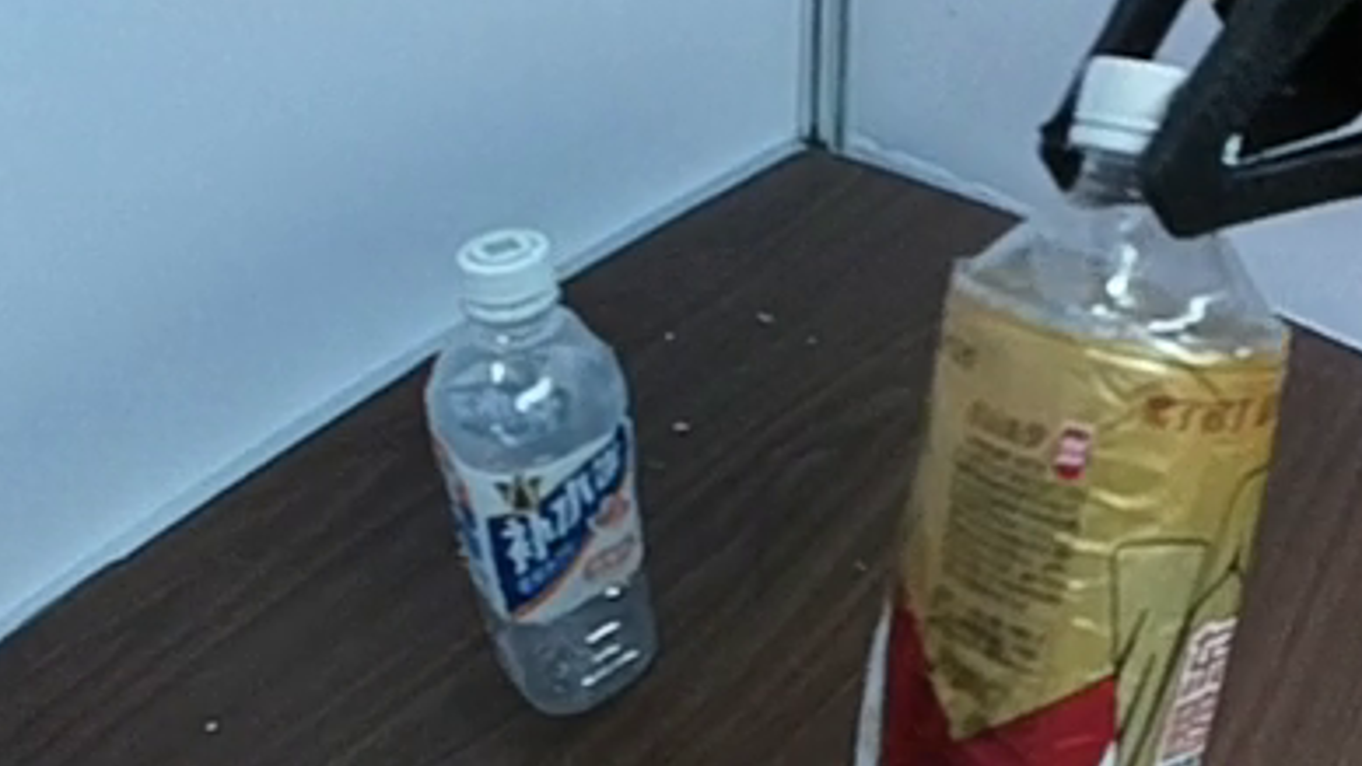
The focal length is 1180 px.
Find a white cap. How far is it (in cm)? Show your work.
Position in the image: (505, 264)
Endpoints: (464, 280), (554, 269)
Size in pixels = √((554 - 464)² + (280 - 269)²) = 91 px
Real size ≈ 2.9 cm
Distance from the camera = focal length × real size / size in pixels = 1180 × 2.9 / 91 = 37.6 cm
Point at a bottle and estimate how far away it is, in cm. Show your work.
Position in the image: (530, 393)
Endpoints: (450, 489), (635, 452)
Size in pixels = √((635 - 450)² + (489 - 452)²) = 189 px
Real size ≈ 6.5 cm
Distance from the camera = focal length × real size / size in pixels = 1180 × 6.5 / 189 = 40.6 cm
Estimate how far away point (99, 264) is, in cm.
47.6
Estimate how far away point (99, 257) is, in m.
0.474
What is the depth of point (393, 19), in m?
0.559
